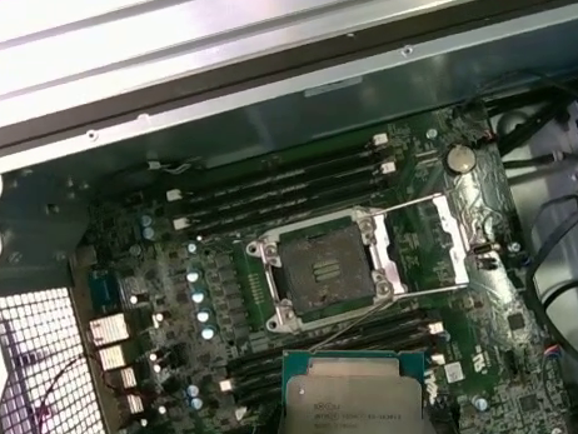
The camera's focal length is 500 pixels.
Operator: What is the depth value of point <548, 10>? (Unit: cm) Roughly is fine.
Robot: about 20 centimeters
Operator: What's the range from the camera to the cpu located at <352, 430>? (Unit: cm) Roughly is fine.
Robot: about 15 centimeters
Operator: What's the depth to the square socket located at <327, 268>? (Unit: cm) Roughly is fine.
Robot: about 35 centimeters
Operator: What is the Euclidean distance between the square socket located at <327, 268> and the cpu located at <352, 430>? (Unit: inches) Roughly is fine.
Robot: about 8 inches
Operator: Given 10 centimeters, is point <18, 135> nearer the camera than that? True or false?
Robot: false
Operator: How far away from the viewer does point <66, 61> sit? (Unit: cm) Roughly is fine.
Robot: about 39 centimeters
